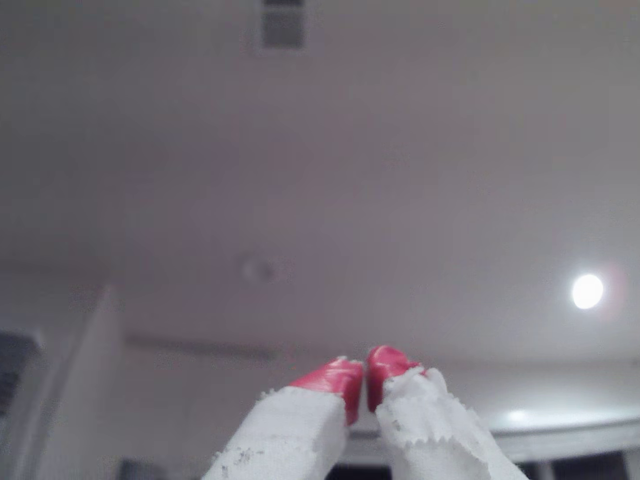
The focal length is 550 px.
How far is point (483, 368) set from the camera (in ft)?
6.254

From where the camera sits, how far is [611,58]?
1.202 metres

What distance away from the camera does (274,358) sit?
193.9cm

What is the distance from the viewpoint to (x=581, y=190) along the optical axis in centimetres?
144.5

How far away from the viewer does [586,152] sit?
54.11 inches

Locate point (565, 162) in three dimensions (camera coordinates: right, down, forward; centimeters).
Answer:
(69.3, -22.3, 140.2)

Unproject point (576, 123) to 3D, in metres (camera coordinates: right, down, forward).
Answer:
(0.707, -0.326, 1.330)

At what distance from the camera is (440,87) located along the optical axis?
1.321 metres

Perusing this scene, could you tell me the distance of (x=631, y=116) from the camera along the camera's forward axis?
1.287m

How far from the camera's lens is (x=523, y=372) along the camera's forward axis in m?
1.886

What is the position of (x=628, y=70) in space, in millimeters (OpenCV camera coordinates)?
(853, -475, 1213)

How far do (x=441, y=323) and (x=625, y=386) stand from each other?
0.870 m

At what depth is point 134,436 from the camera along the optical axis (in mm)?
1623
